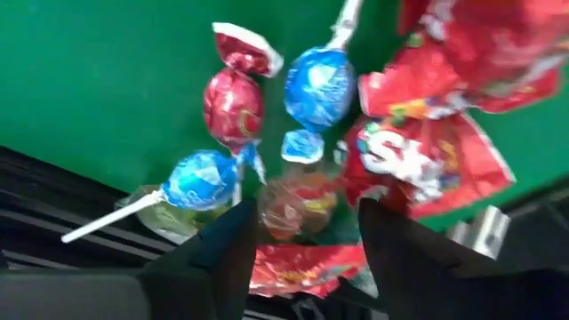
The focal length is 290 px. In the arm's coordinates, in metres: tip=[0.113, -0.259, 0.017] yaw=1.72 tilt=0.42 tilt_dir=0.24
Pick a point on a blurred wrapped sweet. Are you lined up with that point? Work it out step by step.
Blurred wrapped sweet: pixel (295, 204)
Going straight down, the gripper lands at: (311, 201)
Offset right in the image ≈ -0.006 m
Offset up in the image ≈ -0.002 m
Image right, in the arm's axes = (cos(yaw), sin(yaw)) = (cos(1.72), sin(1.72)) = (-0.149, 0.989)
Image up, in the arm's axes = (-sin(yaw), cos(yaw)) = (-0.989, -0.149)
Move = offset right * image right + offset up * image up = -0.006 * (-0.149, 0.989) + (-0.002) * (-0.989, -0.149) = (0.003, -0.006) m
New position = tip + move = (0.113, -0.259) + (0.003, -0.006) = (0.116, -0.265) m
Distance to move = sqrt(0.003^2 + (-0.006)^2) = 0.007 m
Lined up (within 0.02 m)? 0.007 < 0.02, so yes
